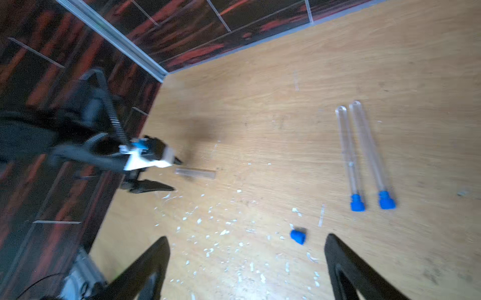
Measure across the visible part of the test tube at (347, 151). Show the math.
Actual size: about 16.2 cm
Endpoints: (339, 106), (358, 211)
Apparent size = sqrt((358 - 339)^2 + (211 - 106)^2) = 107 px
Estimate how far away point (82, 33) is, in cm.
60.2
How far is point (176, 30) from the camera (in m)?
0.56
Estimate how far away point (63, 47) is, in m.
0.57
